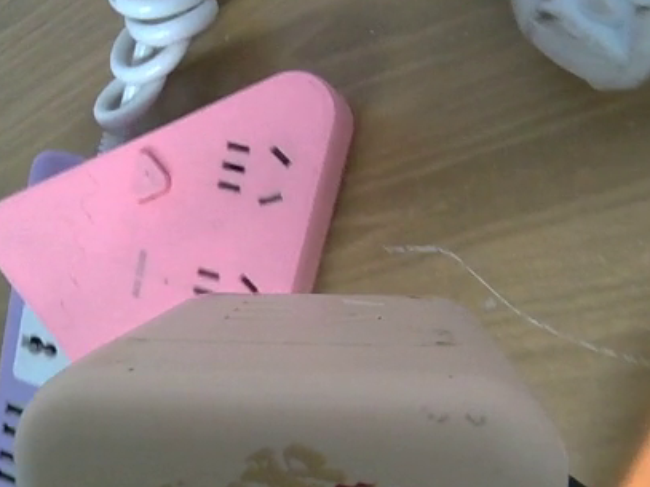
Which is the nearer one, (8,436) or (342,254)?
(342,254)

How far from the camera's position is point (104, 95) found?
259 millimetres

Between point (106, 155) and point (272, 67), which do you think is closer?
point (106, 155)

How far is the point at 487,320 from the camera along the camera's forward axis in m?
0.203

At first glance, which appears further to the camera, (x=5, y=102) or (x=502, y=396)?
(x=5, y=102)

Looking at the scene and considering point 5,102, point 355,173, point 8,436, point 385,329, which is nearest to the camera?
point 385,329

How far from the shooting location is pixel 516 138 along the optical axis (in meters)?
0.200

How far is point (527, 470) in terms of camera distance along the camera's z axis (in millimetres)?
62

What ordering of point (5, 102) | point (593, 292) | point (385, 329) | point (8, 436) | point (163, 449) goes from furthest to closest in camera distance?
point (5, 102), point (8, 436), point (593, 292), point (385, 329), point (163, 449)

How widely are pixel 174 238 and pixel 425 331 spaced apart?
13.4cm

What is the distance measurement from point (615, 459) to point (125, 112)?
211 millimetres

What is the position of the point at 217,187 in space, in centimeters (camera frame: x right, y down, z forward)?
(-3.4, -1.8, 20.0)

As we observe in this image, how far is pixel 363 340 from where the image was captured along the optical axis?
0.081 m

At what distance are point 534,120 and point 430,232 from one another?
47 mm

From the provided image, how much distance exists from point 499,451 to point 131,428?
0.122 feet

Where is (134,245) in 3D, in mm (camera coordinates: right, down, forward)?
(-64, 1, 208)

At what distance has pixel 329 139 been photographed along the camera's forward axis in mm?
193

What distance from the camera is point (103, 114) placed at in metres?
0.251

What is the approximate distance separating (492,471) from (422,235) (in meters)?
0.155

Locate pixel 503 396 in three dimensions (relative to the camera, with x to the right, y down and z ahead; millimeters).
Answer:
(18, 16, 64)

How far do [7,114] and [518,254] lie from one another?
0.883ft

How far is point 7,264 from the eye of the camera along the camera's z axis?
217 mm

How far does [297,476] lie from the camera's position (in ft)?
0.201
